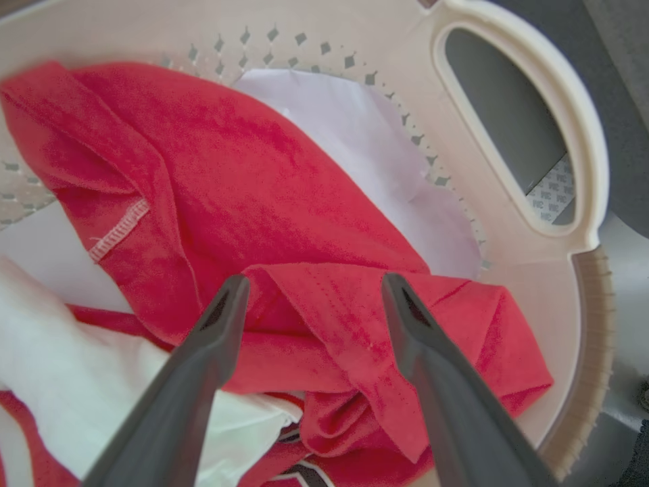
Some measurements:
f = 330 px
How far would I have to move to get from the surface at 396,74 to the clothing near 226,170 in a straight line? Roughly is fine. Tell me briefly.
Close to 92 mm.
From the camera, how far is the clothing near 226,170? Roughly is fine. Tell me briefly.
Somewhere near 149 mm.
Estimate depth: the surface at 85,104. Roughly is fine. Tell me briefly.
About 125 mm from the camera.
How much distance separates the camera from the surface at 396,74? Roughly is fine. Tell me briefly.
161 mm or so.
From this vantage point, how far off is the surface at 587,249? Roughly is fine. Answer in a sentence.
It's roughly 137 mm from the lens.
